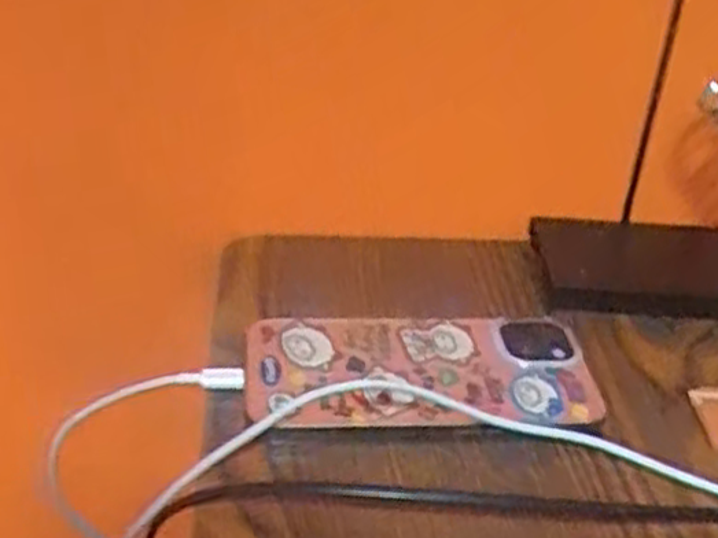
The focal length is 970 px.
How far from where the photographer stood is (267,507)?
1.129 ft

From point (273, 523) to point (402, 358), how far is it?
87mm

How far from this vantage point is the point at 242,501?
34.5cm

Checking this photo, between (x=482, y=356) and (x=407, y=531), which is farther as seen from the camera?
(x=482, y=356)

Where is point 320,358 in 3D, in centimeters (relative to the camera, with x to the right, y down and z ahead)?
(-1.5, 3.6, 39.1)

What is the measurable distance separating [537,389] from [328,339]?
0.09m

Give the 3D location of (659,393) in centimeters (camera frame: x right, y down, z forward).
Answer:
(12.3, 5.1, 40.0)

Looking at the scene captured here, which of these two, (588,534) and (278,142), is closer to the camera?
(588,534)

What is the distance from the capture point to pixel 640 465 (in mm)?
367

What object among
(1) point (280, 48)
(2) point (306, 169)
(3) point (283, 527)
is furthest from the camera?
(2) point (306, 169)

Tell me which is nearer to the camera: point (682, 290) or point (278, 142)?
point (278, 142)

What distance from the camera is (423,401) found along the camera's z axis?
369mm

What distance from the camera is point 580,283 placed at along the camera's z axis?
43.2 cm

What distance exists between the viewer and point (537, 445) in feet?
1.23

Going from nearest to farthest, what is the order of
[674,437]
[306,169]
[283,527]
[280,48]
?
[280,48] < [283,527] < [674,437] < [306,169]

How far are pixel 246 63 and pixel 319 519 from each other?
157 millimetres

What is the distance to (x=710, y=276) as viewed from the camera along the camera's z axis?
1.486 ft

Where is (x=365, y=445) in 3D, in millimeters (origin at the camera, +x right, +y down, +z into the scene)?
(3, 66, 367)

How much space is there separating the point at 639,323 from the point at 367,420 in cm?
13.8

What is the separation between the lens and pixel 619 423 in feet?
1.25

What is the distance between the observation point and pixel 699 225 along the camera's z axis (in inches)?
19.12

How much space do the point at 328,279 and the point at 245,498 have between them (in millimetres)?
148
